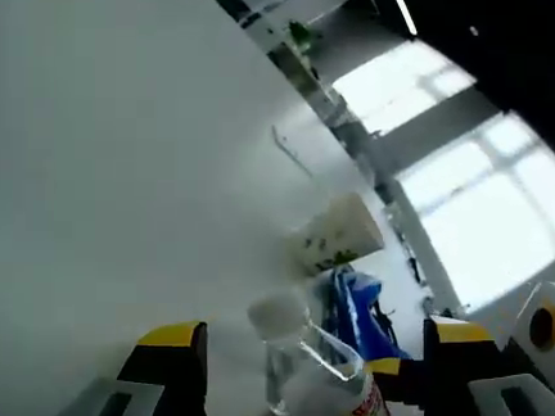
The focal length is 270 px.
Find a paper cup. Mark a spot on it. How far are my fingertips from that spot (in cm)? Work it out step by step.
Where the fingertips would meet: at (302, 313), depth ≈ 12.4 cm
Paper cup: at (344, 233), depth ≈ 24.6 cm
Forward = object depth − fingertip depth = 24.6 − 12.4 = 12.2 cm
Right of the fingertips ≈ 3.7 cm
Down from the fingertips ≈ -2.9 cm
Distance = √(forward² + right² + down²) = √(12.2² + 3.7² + (-2.9)²) = 13.1 cm
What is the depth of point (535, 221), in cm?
192.9
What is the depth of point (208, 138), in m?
0.243
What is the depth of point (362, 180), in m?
1.302
